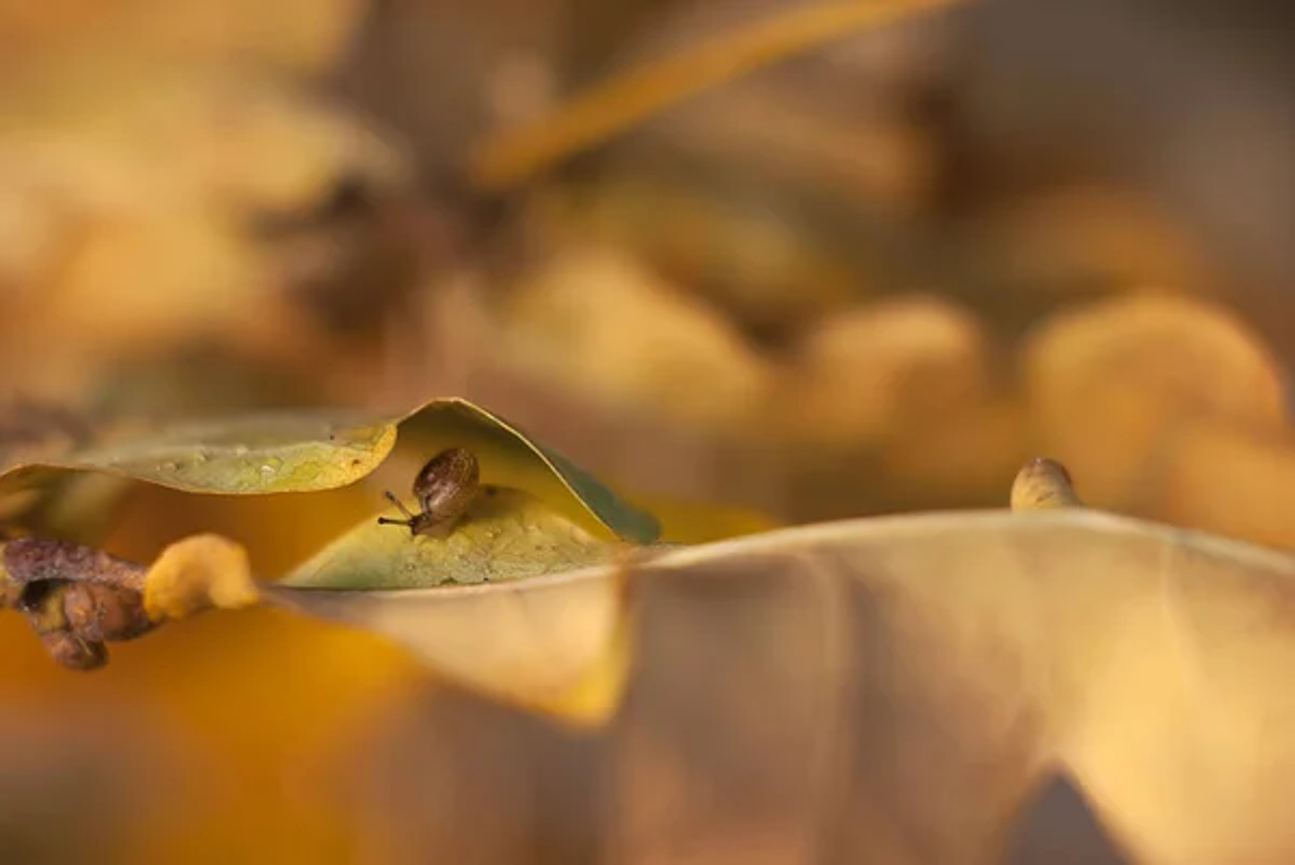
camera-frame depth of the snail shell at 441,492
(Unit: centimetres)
Roughly 11.5 centimetres.
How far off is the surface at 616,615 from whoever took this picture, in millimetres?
Roughly 106 millimetres.
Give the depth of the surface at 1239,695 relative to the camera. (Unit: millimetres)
Roughly 104 millimetres.
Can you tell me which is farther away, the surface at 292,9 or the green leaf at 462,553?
The surface at 292,9.
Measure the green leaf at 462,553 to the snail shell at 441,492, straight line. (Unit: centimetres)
Roughly 0.4 centimetres.
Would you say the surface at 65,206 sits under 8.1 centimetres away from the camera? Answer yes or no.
No.
